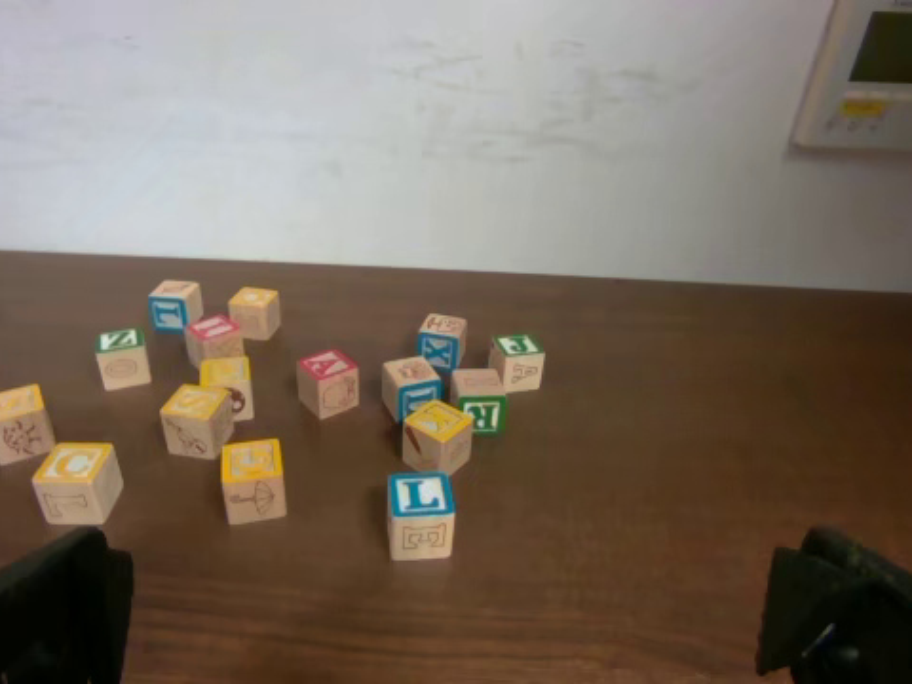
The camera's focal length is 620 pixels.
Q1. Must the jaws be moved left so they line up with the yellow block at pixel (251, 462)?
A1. Yes.

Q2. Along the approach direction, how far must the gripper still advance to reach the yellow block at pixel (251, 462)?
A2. 19.6 cm.

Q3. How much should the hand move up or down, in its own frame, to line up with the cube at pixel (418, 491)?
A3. Down 12.6 cm.

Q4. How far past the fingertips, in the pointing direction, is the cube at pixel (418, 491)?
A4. 17.9 cm.

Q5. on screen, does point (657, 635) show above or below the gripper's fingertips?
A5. Below.

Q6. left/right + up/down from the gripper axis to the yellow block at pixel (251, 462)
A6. Left 8.8 cm; down 12.2 cm.

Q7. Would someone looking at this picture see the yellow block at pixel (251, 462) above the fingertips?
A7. Yes.

